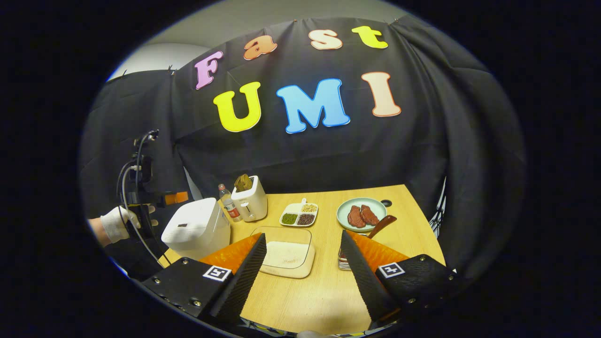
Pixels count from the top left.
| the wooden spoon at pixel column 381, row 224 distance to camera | 0.31 m |
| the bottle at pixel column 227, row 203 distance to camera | 0.63 m |
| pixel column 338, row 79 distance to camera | 0.63 m |
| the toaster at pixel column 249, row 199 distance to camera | 0.61 m |
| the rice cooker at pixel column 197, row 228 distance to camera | 0.38 m |
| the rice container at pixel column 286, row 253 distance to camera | 0.44 m |
